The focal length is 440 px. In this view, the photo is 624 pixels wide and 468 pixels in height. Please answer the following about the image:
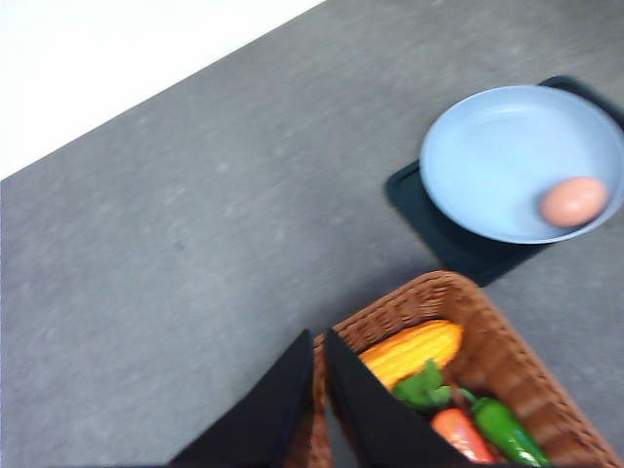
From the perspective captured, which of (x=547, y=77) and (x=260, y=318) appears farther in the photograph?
(x=547, y=77)

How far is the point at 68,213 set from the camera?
640mm

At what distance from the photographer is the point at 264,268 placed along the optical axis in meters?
0.524

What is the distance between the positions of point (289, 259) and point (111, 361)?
0.233 metres

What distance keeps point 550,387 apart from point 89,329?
498mm

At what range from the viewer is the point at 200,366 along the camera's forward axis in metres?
0.485

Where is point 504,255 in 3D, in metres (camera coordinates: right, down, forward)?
(0.188, 0.024, 0.464)

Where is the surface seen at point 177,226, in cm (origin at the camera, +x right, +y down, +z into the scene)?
(-19.3, -0.9, 58.3)

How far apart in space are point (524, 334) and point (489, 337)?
0.066 metres

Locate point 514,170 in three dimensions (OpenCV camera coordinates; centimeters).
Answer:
(21.6, -7.2, 50.8)

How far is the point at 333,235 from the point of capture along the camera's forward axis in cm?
52.4

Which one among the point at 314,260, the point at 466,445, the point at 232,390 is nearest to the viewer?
the point at 466,445

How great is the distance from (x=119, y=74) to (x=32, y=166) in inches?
8.13

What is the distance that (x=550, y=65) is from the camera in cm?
57.2

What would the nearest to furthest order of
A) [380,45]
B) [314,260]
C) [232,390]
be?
[232,390], [314,260], [380,45]

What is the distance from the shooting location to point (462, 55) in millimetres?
613

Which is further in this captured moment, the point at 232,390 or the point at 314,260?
the point at 314,260

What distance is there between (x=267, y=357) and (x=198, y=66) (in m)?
0.493

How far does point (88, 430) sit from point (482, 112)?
0.575 meters

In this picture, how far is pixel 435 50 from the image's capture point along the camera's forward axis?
629mm

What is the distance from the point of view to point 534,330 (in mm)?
428

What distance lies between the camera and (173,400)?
0.474 metres

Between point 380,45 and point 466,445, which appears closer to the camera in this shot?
point 466,445
